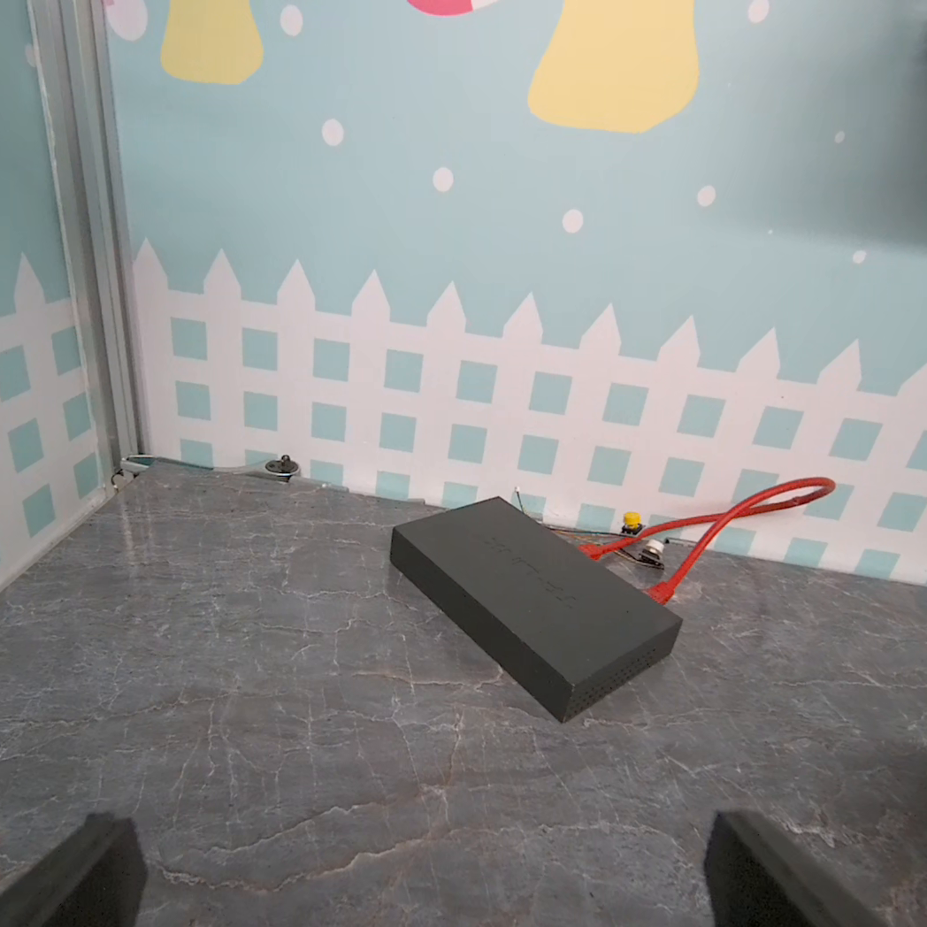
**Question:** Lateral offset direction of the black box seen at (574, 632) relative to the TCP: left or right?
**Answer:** Right

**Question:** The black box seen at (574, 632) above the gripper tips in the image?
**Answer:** Yes

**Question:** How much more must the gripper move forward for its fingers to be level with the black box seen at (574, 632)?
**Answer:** Approximately 20.0 centimeters

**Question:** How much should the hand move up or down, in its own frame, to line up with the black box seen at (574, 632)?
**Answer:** Down by 11.2 centimeters

